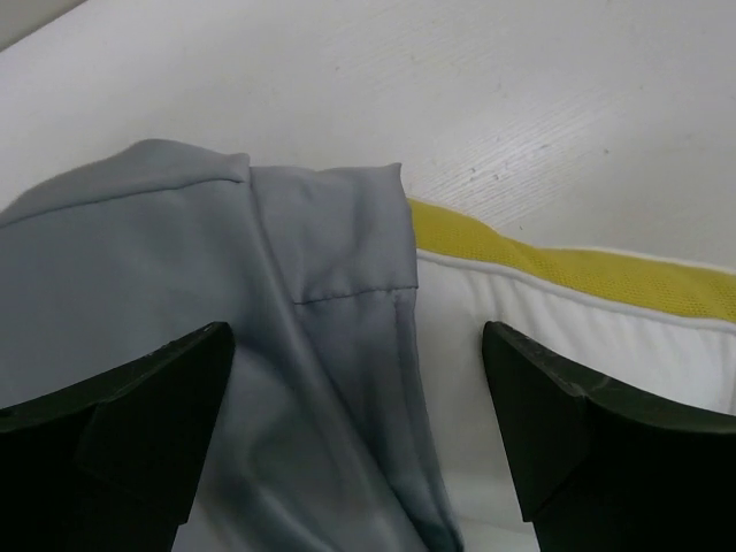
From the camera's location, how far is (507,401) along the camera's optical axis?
12.4 cm

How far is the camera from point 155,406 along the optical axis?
99 millimetres

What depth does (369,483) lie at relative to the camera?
0.498 ft

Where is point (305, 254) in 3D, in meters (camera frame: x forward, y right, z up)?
(0.167, -0.024, 0.010)

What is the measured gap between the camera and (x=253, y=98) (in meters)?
0.371

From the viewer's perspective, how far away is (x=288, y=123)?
0.368 metres

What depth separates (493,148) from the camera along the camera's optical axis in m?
0.352

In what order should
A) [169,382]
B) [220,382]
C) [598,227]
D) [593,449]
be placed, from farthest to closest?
[598,227]
[220,382]
[169,382]
[593,449]

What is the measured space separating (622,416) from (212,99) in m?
0.392

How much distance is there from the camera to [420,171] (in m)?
0.357

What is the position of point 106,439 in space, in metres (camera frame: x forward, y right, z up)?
(0.081, -0.048, -0.029)

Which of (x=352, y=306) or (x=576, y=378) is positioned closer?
(x=576, y=378)

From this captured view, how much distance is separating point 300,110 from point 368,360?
27.5 cm

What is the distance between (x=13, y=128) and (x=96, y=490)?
1.472 feet

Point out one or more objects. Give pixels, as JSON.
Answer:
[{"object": "pillowcase", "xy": [150, 253]}]

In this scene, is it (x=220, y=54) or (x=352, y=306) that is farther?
(x=220, y=54)

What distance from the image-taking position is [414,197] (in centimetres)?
35.7

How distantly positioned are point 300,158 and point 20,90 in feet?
0.863
